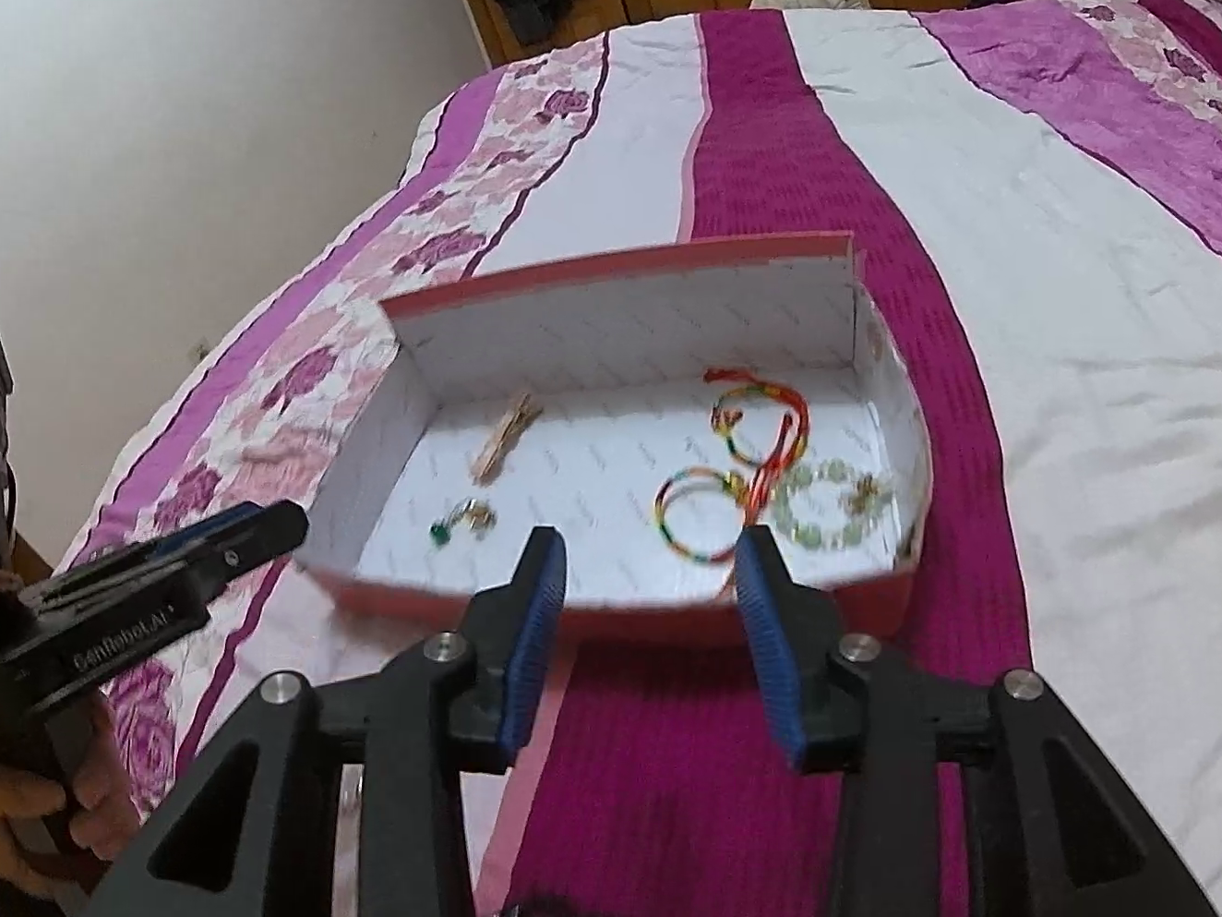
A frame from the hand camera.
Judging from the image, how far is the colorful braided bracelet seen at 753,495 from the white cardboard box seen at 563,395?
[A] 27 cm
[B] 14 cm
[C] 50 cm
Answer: [B] 14 cm
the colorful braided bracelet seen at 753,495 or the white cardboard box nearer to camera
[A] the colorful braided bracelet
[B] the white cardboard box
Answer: [A] the colorful braided bracelet
